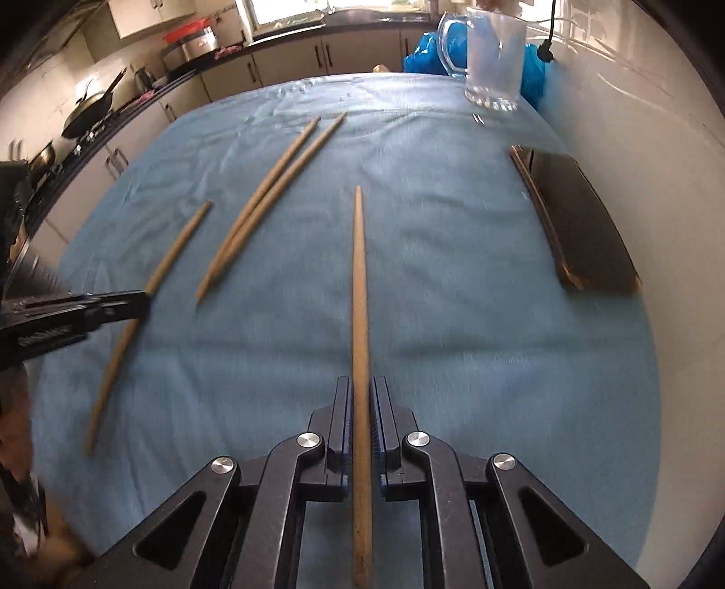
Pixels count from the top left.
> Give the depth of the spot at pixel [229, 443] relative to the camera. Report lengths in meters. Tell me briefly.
Looks like 0.121 m.
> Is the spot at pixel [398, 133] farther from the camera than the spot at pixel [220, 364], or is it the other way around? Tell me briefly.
The spot at pixel [398, 133] is deeper.
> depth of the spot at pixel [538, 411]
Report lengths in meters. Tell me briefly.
It's about 0.111 m away.
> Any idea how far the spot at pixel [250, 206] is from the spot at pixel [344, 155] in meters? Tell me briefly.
It comes to 0.096 m.
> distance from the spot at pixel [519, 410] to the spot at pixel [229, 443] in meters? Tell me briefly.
About 0.146 m, straight-line.
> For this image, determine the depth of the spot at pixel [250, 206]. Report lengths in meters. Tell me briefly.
Approximately 0.196 m.
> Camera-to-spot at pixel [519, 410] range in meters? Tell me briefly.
Approximately 0.113 m.
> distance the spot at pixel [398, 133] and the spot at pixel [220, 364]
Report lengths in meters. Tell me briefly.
I get 0.256 m.
